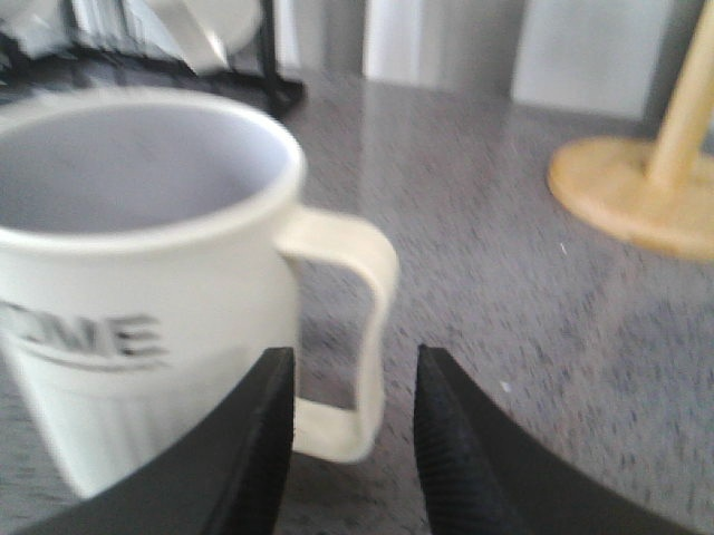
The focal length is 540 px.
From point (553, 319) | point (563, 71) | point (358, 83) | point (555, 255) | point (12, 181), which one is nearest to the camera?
point (12, 181)

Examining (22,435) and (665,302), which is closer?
(22,435)

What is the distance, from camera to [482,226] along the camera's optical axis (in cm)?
29.8

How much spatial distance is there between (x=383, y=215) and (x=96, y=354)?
205mm

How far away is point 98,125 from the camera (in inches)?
6.14

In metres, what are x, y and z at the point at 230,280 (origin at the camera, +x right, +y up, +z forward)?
(-0.029, -0.005, 0.120)

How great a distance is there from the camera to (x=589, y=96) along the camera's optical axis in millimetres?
455

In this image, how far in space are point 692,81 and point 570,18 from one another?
0.563 feet

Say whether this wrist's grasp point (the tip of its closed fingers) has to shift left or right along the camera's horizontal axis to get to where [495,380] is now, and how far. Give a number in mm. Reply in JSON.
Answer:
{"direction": "right", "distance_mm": 50}

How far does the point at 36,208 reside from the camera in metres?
0.149

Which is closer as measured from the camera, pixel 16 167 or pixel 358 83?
pixel 16 167

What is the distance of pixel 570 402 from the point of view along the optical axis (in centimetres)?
19.9

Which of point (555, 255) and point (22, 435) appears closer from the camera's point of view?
point (22, 435)

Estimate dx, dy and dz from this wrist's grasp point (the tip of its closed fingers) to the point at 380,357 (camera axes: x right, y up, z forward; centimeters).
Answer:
(0.7, -0.8, 9.6)

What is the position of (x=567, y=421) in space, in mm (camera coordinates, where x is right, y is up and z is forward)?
(72, -58, 192)

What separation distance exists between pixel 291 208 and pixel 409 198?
197 mm

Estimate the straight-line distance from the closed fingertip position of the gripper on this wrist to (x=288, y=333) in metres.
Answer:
0.044

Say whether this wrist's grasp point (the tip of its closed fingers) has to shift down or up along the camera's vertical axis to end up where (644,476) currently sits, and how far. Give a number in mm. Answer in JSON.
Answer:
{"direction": "down", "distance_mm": 39}

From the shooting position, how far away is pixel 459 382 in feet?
0.304

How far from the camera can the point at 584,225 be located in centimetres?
30.4

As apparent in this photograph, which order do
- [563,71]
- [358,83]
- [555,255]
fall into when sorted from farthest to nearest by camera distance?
[358,83]
[563,71]
[555,255]

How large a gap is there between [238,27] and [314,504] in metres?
0.279

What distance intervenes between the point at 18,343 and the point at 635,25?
46.3 centimetres

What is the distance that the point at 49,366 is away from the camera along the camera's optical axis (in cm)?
11.9

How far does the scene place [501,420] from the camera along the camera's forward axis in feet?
0.265

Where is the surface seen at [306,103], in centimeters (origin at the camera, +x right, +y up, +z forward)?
(-4.5, 12.5, 44.7)
